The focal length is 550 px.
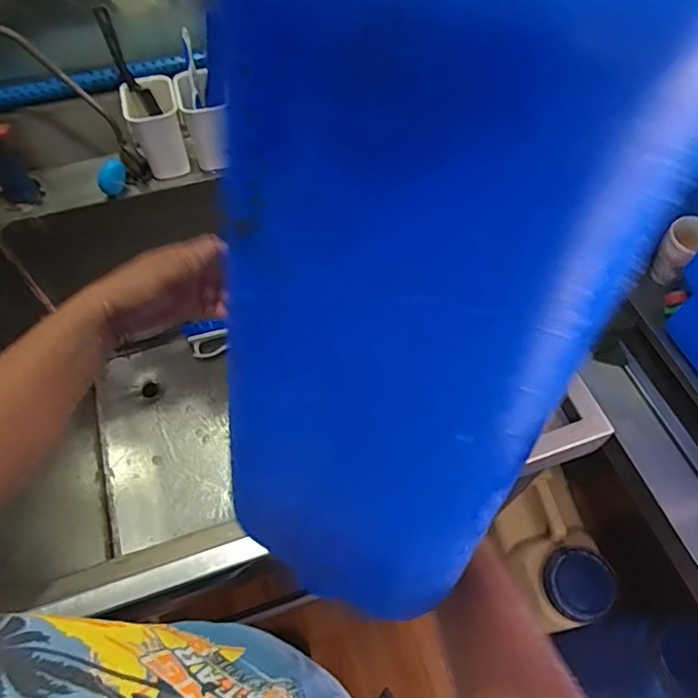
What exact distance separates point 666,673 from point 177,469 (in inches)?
35.71

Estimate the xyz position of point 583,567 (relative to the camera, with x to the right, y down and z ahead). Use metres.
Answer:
(0.408, 0.380, 0.963)

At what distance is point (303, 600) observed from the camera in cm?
112.9

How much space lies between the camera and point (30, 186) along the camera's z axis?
784 mm

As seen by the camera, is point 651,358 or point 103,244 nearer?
point 103,244

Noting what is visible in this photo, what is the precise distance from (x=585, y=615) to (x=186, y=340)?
891 millimetres

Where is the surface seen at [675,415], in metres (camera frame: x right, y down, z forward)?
(0.542, 0.111, 0.918)

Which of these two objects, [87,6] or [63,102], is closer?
[87,6]

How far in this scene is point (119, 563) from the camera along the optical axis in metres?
0.557

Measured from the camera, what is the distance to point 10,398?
0.450 m

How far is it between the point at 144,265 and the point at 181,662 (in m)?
0.310

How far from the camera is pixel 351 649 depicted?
3.881ft

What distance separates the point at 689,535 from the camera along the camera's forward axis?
2.825 feet

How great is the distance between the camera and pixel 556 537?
3.414 feet

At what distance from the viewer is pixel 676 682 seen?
2.989ft

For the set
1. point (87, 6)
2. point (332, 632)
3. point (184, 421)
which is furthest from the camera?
point (332, 632)

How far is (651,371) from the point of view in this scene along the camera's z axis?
3.073 feet

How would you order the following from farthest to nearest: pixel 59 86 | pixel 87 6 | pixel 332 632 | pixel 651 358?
pixel 332 632, pixel 651 358, pixel 59 86, pixel 87 6

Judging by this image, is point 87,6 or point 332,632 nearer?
point 87,6

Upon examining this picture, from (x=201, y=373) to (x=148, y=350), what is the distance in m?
0.119

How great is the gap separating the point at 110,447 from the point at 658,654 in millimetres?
1043

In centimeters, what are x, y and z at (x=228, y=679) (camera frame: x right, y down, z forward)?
(-7.9, 21.7, 36.3)

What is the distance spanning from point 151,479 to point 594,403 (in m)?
0.770
